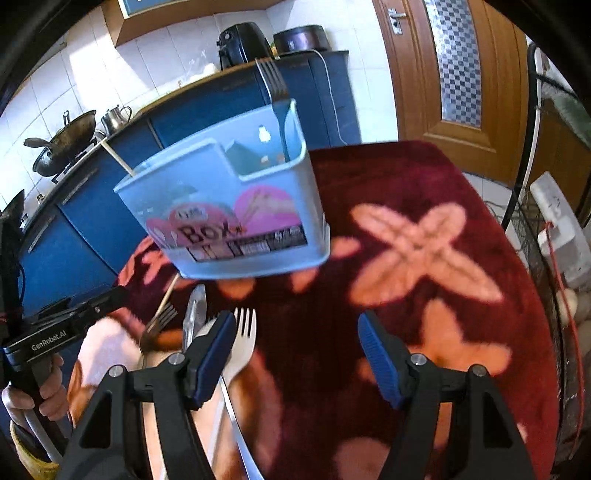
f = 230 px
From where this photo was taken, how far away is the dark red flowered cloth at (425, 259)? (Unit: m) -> roughly 0.185 m
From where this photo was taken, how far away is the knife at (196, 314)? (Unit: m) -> roughly 0.200 m
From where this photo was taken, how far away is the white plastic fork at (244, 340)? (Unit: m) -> roughly 0.172 m
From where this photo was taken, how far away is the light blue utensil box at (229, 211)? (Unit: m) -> roughly 0.171 m
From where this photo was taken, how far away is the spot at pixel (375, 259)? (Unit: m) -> roughly 0.202 m
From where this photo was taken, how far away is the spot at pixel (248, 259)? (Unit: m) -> roughly 0.216 m
